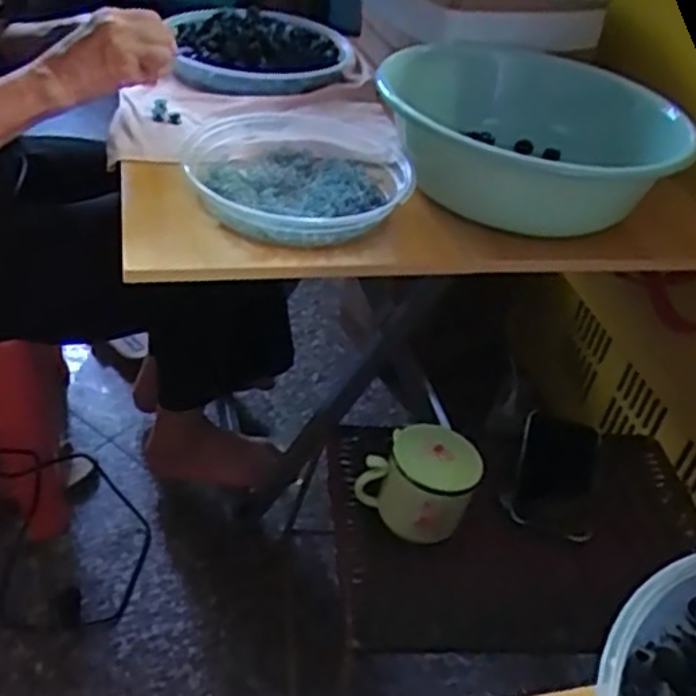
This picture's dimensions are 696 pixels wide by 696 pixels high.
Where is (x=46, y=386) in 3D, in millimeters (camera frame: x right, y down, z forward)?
(-611, 78, 1569)

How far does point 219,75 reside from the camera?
4.069ft

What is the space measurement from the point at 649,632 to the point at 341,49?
103.5cm

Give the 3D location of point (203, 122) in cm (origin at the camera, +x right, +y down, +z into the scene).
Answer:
(-21.5, -33.6, 114.9)

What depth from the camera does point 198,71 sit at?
1.20m

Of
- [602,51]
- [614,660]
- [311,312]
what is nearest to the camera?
[614,660]

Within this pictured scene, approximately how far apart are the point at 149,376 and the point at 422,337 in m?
0.55

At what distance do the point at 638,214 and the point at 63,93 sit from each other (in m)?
0.76

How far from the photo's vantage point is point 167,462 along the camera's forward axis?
1331 mm

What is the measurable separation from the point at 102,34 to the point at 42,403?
832 mm

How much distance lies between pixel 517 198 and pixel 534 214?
3.3 cm

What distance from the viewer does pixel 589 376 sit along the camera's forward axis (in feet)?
4.45

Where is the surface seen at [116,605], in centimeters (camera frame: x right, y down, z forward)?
(-33.9, 37.7, 113.8)

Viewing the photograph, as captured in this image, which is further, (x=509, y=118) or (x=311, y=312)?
(x=311, y=312)

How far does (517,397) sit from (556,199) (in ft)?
2.68

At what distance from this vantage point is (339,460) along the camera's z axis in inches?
32.27

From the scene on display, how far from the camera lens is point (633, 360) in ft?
3.99

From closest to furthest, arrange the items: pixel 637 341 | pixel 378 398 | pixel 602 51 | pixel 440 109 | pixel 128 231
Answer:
pixel 128 231 < pixel 440 109 < pixel 602 51 < pixel 637 341 < pixel 378 398

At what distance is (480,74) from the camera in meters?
0.90

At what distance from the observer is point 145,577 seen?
117.7cm

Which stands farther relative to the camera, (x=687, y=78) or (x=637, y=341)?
(x=637, y=341)

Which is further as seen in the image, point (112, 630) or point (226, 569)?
point (226, 569)

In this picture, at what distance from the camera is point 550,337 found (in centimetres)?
146.9
